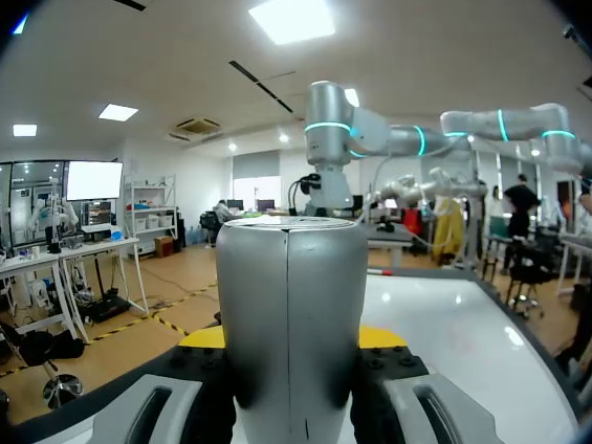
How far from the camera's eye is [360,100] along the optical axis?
2.947 metres

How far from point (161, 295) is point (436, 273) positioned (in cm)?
258.2

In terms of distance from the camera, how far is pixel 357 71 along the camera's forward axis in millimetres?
2181

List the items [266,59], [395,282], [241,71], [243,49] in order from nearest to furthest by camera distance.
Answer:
1. [395,282]
2. [243,49]
3. [266,59]
4. [241,71]

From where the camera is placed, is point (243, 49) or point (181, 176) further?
point (181, 176)

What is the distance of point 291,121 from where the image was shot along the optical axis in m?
3.942

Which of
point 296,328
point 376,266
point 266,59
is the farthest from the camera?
point 266,59

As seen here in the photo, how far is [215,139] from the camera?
14.937 ft

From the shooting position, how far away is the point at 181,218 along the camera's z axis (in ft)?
15.565

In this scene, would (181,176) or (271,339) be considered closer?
(271,339)

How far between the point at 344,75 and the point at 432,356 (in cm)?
293.0

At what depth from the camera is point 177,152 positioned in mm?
4597

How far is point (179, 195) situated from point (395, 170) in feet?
16.109

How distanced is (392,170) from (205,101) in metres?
3.815

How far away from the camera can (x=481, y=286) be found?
0.486 metres

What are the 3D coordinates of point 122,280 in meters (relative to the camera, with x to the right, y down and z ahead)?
(-2.527, 0.808, 2.409)

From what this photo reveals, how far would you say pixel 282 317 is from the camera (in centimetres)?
6.1

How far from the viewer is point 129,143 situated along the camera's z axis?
138.94 inches

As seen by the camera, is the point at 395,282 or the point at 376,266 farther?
the point at 376,266

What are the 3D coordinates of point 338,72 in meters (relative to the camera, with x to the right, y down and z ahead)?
(0.521, -1.842, 2.245)

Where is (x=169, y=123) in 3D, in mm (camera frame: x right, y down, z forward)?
(-2337, -1864, 3335)

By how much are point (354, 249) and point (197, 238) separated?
567.2 cm

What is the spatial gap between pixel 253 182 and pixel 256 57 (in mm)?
3724
